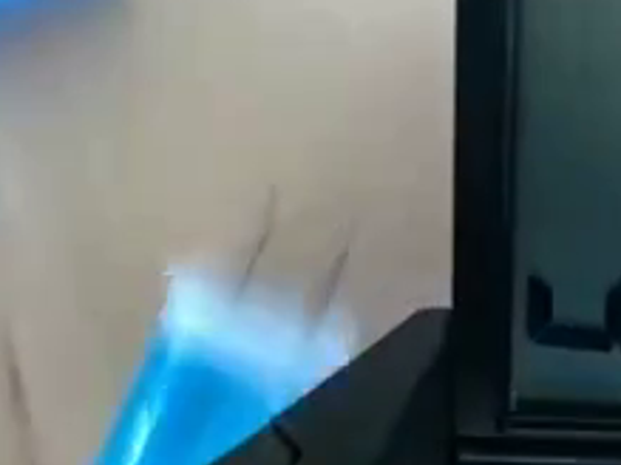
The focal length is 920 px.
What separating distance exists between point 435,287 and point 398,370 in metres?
0.077

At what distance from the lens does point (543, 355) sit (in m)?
0.094

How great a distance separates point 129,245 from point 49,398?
2.9 centimetres

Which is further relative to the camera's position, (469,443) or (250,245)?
(250,245)

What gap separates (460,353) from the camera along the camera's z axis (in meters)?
0.095

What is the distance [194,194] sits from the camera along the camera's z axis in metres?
0.164

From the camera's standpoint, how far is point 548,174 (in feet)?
0.290

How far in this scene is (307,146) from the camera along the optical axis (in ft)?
0.531

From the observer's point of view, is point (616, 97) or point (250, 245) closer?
point (616, 97)

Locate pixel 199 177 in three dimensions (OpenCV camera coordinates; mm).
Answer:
(-18, -9, 163)

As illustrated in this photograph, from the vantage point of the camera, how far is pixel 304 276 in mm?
164

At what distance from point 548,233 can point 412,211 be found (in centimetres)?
7.2

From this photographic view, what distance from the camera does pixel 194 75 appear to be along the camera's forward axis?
162 millimetres

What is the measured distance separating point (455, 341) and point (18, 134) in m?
0.096

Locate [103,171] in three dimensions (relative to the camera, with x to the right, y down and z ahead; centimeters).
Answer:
(-3.3, -1.0, 16.4)

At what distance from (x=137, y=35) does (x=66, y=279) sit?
0.042 meters

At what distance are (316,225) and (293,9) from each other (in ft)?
0.121

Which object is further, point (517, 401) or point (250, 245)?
point (250, 245)

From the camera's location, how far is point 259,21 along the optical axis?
0.160 m

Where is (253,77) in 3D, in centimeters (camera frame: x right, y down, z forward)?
(-0.9, -2.6, 16.1)

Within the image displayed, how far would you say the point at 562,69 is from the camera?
85mm
